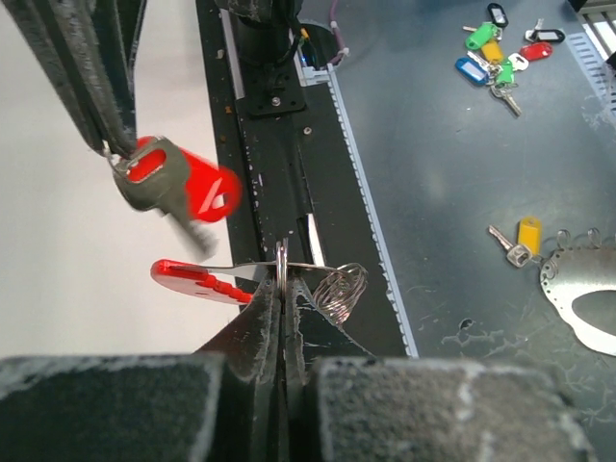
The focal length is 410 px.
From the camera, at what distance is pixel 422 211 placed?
1.525ft

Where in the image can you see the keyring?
[283, 262]

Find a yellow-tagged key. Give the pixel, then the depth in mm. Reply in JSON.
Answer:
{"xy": [525, 235], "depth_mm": 462}

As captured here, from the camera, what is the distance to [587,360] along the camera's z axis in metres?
0.416

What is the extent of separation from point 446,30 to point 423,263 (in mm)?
345

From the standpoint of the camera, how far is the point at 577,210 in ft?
1.578

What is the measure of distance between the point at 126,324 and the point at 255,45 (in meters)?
0.345

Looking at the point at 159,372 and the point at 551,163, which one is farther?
the point at 551,163

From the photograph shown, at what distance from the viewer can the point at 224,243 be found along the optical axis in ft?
1.440

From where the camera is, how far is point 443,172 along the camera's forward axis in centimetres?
48.6

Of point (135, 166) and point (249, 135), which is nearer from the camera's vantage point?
point (135, 166)

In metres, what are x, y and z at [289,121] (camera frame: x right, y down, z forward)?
(-0.023, -0.131, 0.496)

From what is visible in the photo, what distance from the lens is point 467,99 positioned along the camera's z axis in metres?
0.531

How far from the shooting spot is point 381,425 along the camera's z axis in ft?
0.102

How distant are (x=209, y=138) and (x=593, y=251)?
44.9 centimetres

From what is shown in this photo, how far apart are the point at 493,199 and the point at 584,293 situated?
133 millimetres

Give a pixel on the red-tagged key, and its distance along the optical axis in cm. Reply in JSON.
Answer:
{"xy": [192, 185], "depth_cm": 13.9}

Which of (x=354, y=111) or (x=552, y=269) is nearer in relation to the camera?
(x=552, y=269)

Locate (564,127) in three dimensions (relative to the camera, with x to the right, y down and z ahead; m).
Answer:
(0.318, -0.129, 0.526)

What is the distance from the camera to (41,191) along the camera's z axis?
44.1cm
